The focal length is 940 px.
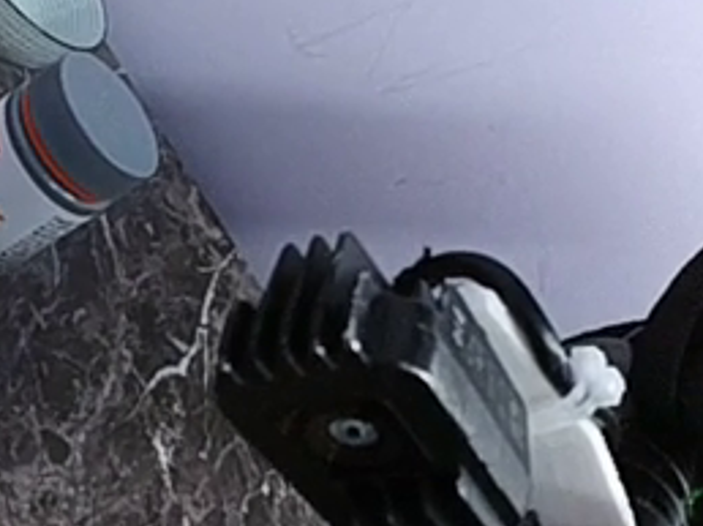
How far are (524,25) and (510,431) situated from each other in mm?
539

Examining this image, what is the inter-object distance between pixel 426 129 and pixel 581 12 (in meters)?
0.140

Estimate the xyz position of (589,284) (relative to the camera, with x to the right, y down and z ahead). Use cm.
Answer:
(17.9, 1.5, 69.0)

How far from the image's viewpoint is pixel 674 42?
0.627 meters

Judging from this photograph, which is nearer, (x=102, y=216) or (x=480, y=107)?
(x=102, y=216)

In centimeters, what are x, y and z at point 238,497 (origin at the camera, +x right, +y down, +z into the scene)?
(-5.9, 12.4, 48.1)

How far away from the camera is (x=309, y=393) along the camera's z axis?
0.129 m

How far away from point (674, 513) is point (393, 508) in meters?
0.101

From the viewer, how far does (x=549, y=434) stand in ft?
0.533

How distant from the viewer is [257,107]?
0.677 m

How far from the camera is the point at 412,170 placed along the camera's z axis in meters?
0.681

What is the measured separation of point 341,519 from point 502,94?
0.540 m

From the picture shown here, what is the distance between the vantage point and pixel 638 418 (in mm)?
233

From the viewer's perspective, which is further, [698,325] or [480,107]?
[480,107]

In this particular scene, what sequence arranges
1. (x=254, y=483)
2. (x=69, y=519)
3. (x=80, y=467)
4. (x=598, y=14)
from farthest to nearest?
(x=598, y=14)
(x=254, y=483)
(x=80, y=467)
(x=69, y=519)

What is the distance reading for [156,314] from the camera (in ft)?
1.621

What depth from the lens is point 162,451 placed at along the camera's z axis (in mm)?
438

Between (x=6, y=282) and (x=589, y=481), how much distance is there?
0.968ft

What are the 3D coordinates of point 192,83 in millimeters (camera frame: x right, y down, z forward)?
(-116, -134, 677)

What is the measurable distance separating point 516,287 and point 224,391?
0.166 ft

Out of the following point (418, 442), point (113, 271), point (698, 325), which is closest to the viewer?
point (418, 442)

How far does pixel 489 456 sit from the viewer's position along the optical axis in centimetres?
13.6
